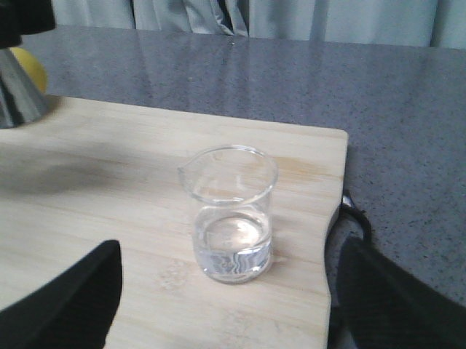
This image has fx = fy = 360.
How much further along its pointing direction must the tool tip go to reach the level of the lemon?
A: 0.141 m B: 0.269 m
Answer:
B
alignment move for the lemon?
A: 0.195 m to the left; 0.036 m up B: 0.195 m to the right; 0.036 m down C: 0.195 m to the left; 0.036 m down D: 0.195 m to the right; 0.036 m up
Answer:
A
